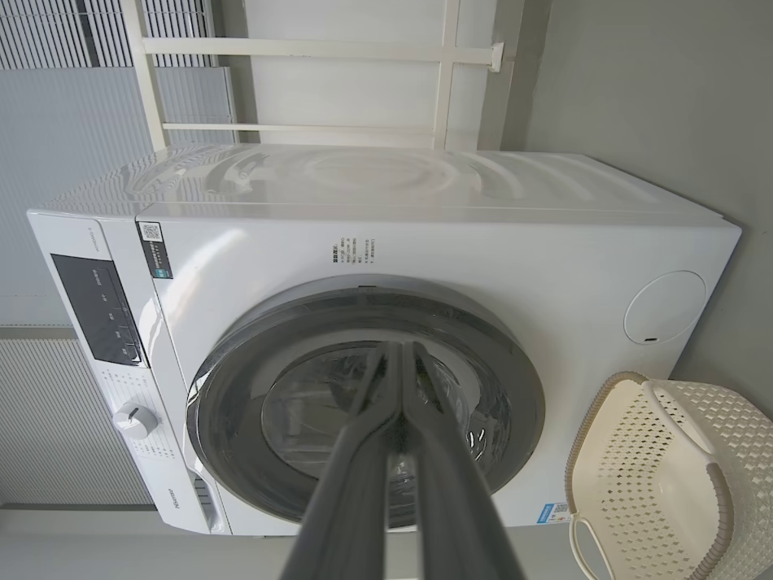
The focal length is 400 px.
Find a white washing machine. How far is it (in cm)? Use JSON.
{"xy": [250, 259], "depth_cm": 41.8}
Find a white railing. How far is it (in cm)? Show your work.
Pixel: (445, 54)
Endpoints: (136, 72), (452, 72)
Size in the image = 452 − 136 = 316 px
Real size ≈ 78.1 cm
Distance from the camera = focal length × real size ÷ size in the image = 400 × 78.1 ÷ 316 = 98.9 cm
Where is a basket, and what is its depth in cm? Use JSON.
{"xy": [695, 493], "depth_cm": 54.1}
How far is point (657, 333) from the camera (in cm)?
49.3
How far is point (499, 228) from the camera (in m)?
0.413
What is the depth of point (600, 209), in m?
0.449
